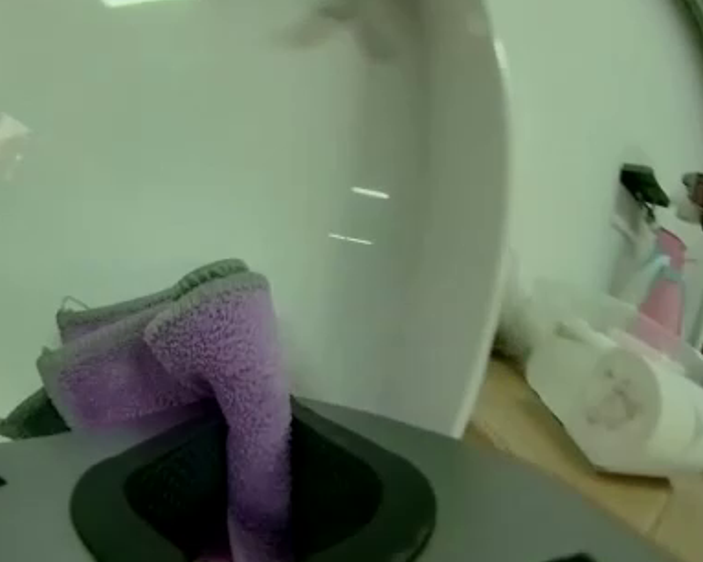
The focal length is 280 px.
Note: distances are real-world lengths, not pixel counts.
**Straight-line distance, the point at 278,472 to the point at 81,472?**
about 6.4 cm

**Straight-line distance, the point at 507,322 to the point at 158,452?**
about 24.4 cm

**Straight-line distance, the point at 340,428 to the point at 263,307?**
about 4.6 cm

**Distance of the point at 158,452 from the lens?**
about 5.3 cm

